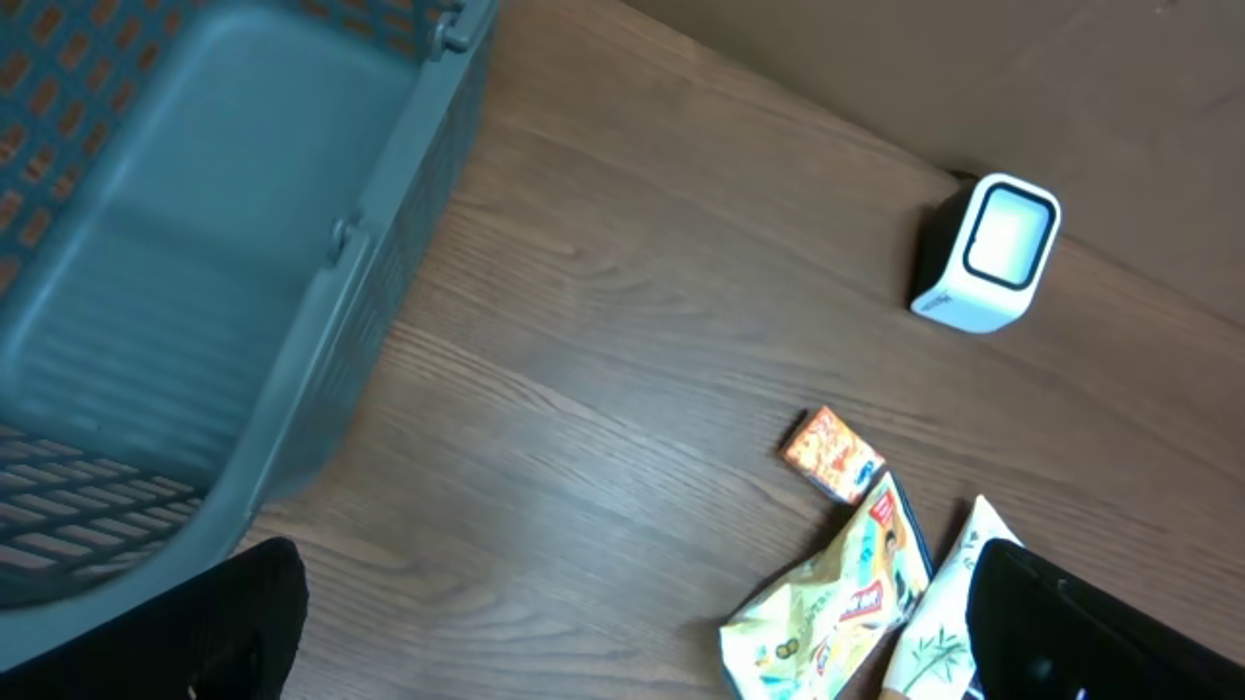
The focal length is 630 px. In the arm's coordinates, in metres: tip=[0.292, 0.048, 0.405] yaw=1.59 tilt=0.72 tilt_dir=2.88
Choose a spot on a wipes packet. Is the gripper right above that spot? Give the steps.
Wipes packet: pixel (806, 630)
Where the gripper would land: (496, 513)
Gap right in the image ≈ 0.232 m
Gap up in the image ≈ -0.085 m
Image right, in the arm's axes = (cos(yaw), sin(yaw)) = (cos(1.59), sin(1.59)) = (-0.019, 1.000)
Image up, in the arm's axes = (-sin(yaw), cos(yaw)) = (-1.000, -0.019)
Move = gap right × image right + gap up × image up = 0.232 × (-0.019, 1.000) + (-0.085) × (-1.000, -0.019) = (0.081, 0.234) m
Target = tip + move = (0.292, 0.048) + (0.081, 0.234) = (0.373, 0.282) m
Distance to move = √(0.081² + 0.234²) = 0.248 m
Lined up (within 0.02 m)? 0.248 ≥ 0.02, so no
